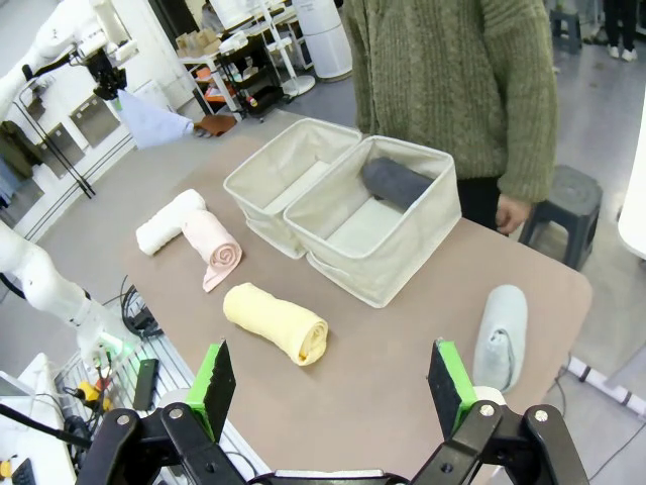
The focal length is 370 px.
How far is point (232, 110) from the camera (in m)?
3.27
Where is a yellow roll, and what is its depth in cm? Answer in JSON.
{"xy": [299, 332], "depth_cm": 57.4}
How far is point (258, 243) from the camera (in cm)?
85.9
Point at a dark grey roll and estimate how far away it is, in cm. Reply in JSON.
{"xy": [389, 181], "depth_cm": 72.7}
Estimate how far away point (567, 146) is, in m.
1.90
